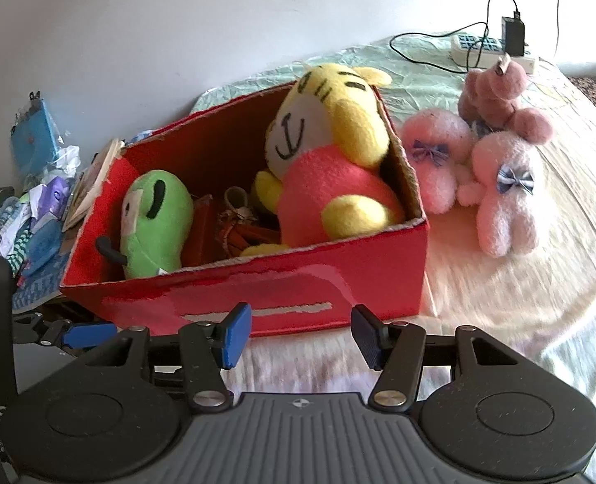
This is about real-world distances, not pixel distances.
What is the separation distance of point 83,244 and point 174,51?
528mm

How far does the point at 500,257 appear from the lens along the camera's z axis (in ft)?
0.792

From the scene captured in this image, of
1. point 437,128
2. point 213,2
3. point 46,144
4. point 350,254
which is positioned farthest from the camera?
point 46,144

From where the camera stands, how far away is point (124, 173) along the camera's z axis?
0.317m

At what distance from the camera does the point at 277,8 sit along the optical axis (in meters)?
0.490

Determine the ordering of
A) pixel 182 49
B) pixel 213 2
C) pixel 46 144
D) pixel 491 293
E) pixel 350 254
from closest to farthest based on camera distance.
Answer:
pixel 350 254
pixel 491 293
pixel 213 2
pixel 182 49
pixel 46 144

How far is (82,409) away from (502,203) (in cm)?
29.7

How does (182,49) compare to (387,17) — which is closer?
(387,17)

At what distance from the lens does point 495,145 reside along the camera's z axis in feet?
0.750

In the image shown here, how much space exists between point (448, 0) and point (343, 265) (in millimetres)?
653

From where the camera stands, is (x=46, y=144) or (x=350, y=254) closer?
(x=350, y=254)

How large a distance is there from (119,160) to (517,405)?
0.390m

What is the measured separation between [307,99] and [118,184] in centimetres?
23.7

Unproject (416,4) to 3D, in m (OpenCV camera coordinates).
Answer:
(0.243, -0.490, 0.462)

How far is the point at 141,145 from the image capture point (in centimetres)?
30.8

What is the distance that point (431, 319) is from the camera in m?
0.235

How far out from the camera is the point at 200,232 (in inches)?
11.87

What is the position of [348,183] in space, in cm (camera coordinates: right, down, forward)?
(3.1, -3.6, 18.6)

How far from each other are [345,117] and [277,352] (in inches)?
7.87

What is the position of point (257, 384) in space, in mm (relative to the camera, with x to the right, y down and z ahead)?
(-36, 126, 250)

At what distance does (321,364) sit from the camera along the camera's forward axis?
244 mm

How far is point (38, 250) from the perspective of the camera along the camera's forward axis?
1.720 ft

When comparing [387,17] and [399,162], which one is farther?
[387,17]
